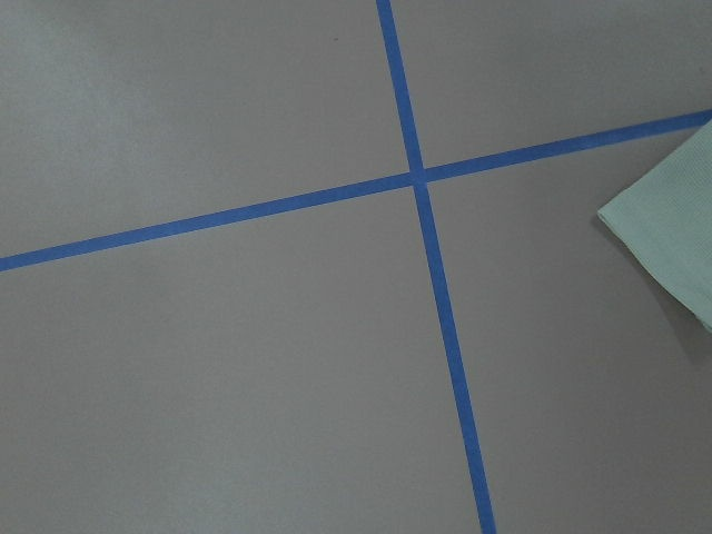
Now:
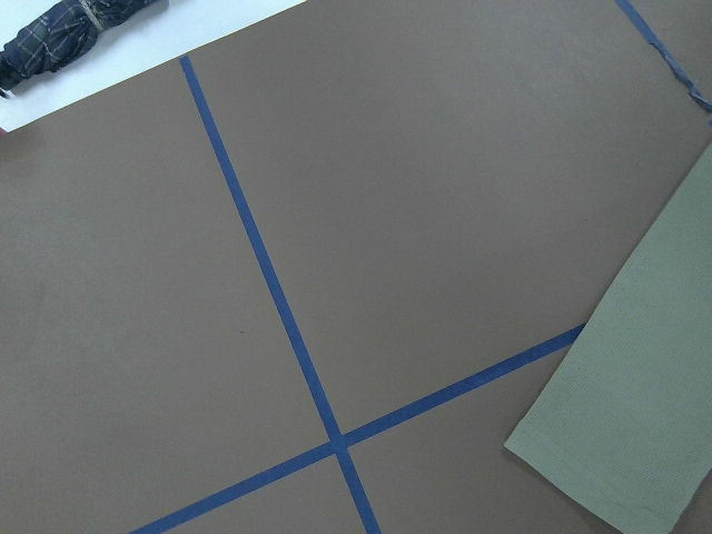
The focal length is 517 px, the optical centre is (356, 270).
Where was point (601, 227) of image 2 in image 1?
out of view
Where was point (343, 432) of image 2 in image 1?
[426, 166]
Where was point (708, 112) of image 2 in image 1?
out of view
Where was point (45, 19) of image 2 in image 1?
out of view
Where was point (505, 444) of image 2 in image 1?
[599, 211]
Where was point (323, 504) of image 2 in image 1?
[390, 232]
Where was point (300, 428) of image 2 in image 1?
[382, 154]
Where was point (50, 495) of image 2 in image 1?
[111, 169]
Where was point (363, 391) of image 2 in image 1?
[457, 128]
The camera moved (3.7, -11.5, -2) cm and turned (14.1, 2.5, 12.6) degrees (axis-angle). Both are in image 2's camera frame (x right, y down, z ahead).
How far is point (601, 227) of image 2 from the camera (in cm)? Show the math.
Same point in image 1: out of view, so can't triangulate
Estimated depth ≈ 42.6 cm
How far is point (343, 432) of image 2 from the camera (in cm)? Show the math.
Same point in image 1: (426, 166)
Lens distortion: small
With the camera's turn undone = (426, 166) rotated by (-14.1, -2.5, -12.6) degrees = (392, 284)
Shift in y = 284 − 432 = -148 px
Pixels from centre = 284 − 270 = 14 px
Depth = (focal length × move down − pixels from centre × move ahead) ÷ shift = (517 × (-11.5) − 14 × (-2)) ÷ (-148) = (-5945.5 − (-28)) ÷ (-148) = -5917.5 ÷ (-148) = 40.0 cm
